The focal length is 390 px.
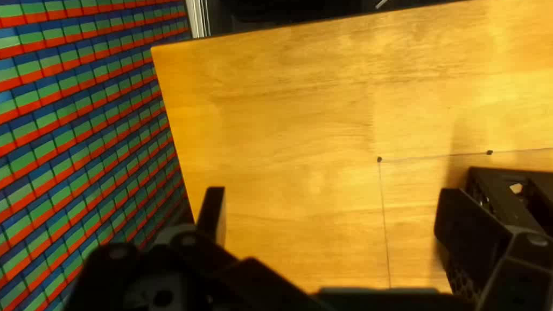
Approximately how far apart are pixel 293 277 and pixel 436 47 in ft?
1.015

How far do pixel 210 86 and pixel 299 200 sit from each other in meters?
0.161

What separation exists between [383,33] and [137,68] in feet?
2.894

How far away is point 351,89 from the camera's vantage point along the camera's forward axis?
0.387m

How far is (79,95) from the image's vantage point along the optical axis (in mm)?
867

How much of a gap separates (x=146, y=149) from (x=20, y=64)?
50.0cm

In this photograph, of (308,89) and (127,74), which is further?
(127,74)

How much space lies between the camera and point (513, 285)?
9.2 centimetres

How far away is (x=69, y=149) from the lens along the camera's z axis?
2.805 ft

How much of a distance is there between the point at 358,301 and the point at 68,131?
89.3 centimetres

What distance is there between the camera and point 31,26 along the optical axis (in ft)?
2.358

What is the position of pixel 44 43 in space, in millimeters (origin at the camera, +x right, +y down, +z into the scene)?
(-458, -221, 755)

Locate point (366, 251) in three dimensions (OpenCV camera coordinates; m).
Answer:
(0.104, 0.111, 0.462)

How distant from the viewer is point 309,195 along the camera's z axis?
445mm

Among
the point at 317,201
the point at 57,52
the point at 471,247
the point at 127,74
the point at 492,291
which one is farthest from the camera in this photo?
the point at 127,74

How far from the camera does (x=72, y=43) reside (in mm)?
832

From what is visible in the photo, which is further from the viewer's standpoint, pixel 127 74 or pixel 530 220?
pixel 127 74

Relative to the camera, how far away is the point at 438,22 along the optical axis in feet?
1.152

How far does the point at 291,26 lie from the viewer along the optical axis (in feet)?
1.214

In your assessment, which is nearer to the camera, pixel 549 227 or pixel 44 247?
pixel 549 227

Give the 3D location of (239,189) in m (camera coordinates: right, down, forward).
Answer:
(-0.043, 0.040, 0.457)

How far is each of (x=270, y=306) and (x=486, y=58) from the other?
1.155ft

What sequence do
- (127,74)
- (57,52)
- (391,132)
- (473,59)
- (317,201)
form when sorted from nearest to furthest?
(473,59) → (391,132) → (317,201) → (57,52) → (127,74)
